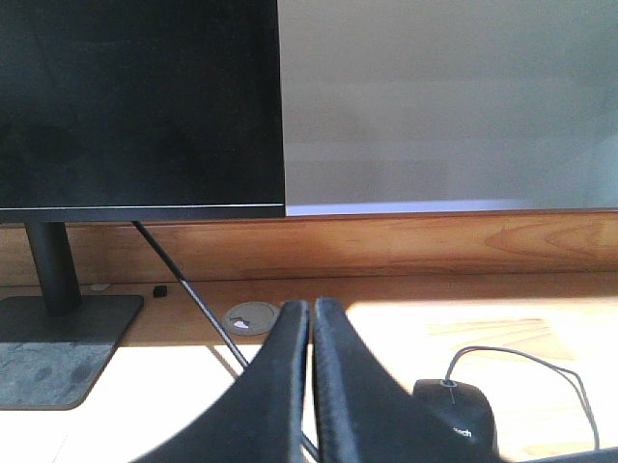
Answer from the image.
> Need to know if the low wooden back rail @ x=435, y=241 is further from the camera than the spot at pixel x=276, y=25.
yes
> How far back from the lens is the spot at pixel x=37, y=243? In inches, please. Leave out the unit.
20.0
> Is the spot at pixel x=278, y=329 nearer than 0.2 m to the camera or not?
yes
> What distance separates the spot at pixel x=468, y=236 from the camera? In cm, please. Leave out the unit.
61.2
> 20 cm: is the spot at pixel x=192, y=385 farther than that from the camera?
yes
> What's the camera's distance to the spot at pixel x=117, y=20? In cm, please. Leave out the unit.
35.5
